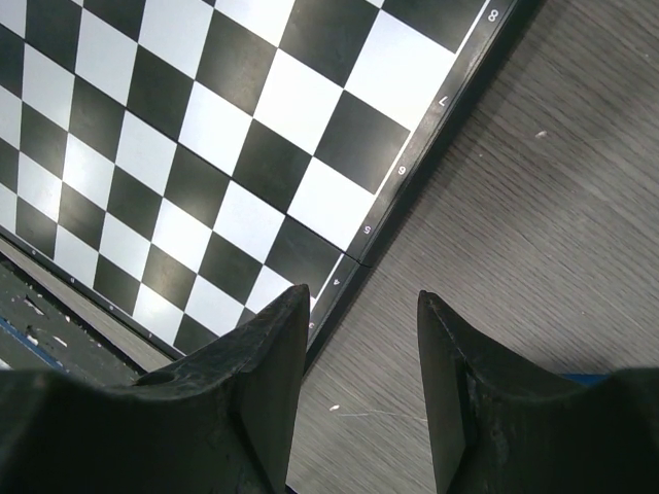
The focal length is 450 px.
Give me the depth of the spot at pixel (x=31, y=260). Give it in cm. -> About 34.0 cm
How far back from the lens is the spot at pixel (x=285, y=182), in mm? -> About 204 mm
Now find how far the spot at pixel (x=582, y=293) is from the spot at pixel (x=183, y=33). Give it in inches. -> About 8.1 in
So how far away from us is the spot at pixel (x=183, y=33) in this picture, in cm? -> About 19.5 cm
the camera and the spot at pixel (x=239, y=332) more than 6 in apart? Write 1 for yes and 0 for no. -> 0
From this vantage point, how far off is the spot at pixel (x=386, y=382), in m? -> About 0.249 m
